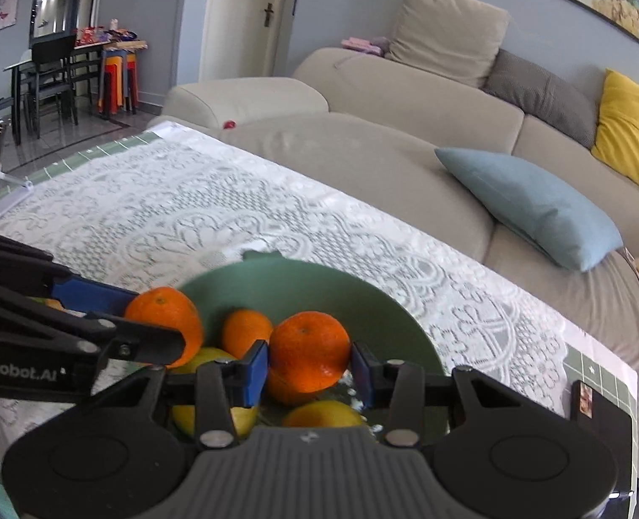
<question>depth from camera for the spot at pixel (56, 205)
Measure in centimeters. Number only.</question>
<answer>38.3</answer>
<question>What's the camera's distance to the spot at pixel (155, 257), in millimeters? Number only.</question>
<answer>338</answer>
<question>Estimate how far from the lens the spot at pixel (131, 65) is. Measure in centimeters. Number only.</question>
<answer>193.6</answer>
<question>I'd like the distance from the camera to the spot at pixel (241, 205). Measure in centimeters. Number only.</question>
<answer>46.0</answer>
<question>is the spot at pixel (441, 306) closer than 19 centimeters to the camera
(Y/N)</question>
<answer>N</answer>
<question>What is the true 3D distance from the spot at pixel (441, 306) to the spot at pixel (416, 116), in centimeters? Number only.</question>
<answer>95.1</answer>
